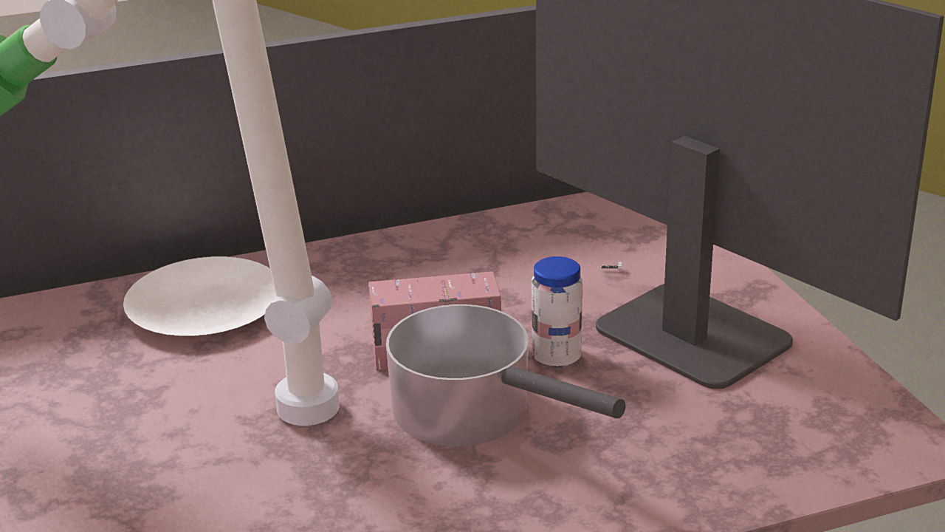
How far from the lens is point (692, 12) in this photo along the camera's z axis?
1636mm

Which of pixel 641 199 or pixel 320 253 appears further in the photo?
pixel 320 253

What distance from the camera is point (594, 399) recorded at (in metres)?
1.500

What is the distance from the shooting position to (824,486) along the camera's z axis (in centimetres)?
154.7

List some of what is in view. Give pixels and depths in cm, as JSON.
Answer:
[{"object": "jar", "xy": [557, 311], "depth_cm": 172.5}, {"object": "plate", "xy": [201, 295], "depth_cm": 194.7}]

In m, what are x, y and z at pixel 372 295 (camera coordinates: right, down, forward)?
(-0.127, 0.037, 1.755)

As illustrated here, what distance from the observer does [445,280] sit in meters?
1.784

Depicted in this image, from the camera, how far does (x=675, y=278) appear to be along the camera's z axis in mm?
1773

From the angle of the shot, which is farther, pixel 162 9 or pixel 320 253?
pixel 162 9

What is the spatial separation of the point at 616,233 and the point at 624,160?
30.0 cm

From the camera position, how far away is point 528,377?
5.159ft

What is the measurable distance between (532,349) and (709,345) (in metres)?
0.229

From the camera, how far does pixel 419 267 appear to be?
2014 millimetres

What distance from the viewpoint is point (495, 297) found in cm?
174.6

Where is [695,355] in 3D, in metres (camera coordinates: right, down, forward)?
(0.285, 0.115, 1.770)

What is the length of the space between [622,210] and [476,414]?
0.650 metres

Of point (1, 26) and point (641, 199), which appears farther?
point (1, 26)

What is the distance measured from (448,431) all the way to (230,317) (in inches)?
16.78
